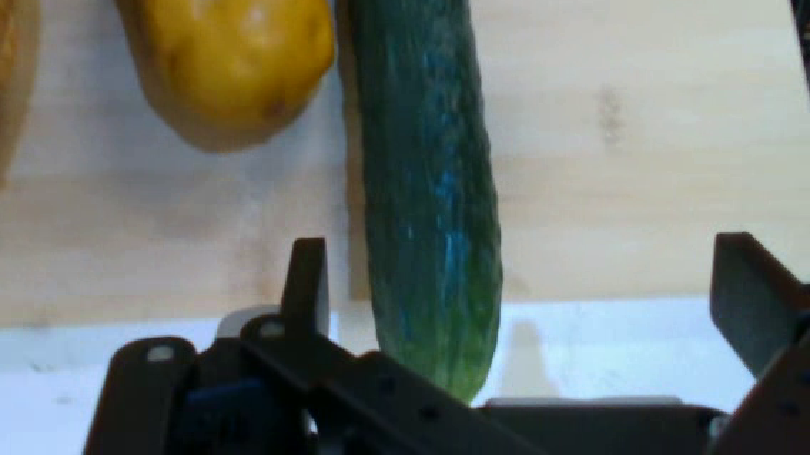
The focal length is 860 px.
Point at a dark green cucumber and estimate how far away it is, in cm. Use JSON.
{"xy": [428, 177], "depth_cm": 23.2}
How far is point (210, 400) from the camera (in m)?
0.12
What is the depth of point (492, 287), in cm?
22.7
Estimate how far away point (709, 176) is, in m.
0.29
